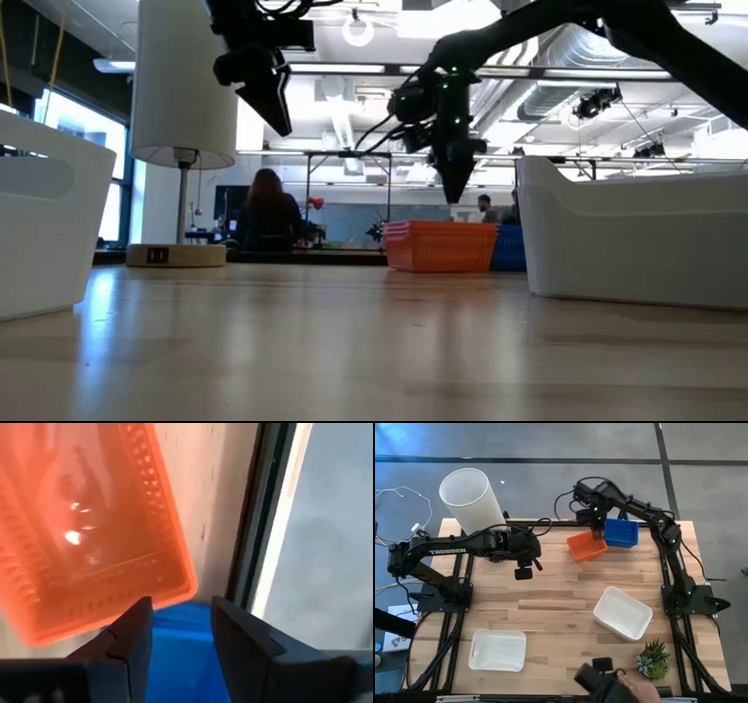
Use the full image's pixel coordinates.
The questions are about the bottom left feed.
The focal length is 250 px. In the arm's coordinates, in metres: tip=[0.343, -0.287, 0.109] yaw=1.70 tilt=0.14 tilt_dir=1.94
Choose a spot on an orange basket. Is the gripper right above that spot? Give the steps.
Orange basket: pixel (63, 525)
Going straight down, the gripper lands at: (153, 544)
Offset right in the picture ≈ -0.072 m
Offset up in the picture ≈ 0.017 m
Picture right, in the arm's axes = (cos(yaw), sin(yaw)) = (cos(1.70), sin(1.70)) = (-0.129, 0.992)
Picture up, in the arm's axes = (-sin(yaw), cos(yaw)) = (-0.992, -0.129)
Move = offset right × picture right + offset up × picture up = -0.072 × (-0.129, 0.992) + 0.017 × (-0.992, -0.129) = (-0.008, -0.074) m
New position = tip + move = (0.343, -0.287) + (-0.008, -0.074) = (0.335, -0.361) m
Distance to move = √((-0.008)² + (-0.074)²) = 0.074 m
Lined up (within 0.02 m)? 0.074 ≥ 0.02, so no
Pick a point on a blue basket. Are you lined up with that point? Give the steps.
Blue basket: pixel (179, 649)
Going straight down, the gripper lands at: (153, 544)
Offset right in the picture ≈ 0.025 m
Offset up in the picture ≈ -0.114 m
Picture right, in the arm's axes = (cos(yaw), sin(yaw)) = (cos(1.70), sin(1.70)) = (-0.129, 0.992)
Picture up, in the arm's axes = (-sin(yaw), cos(yaw)) = (-0.992, -0.129)
Move = offset right × picture right + offset up × picture up = 0.025 × (-0.129, 0.992) + (-0.114) × (-0.992, -0.129) = (0.110, 0.040) m
New position = tip + move = (0.343, -0.287) + (0.110, 0.040) = (0.453, -0.247) m
Distance to move = √(0.110² + 0.040²) = 0.117 m
Lined up (within 0.02 m)? 0.117 ≥ 0.02, so no
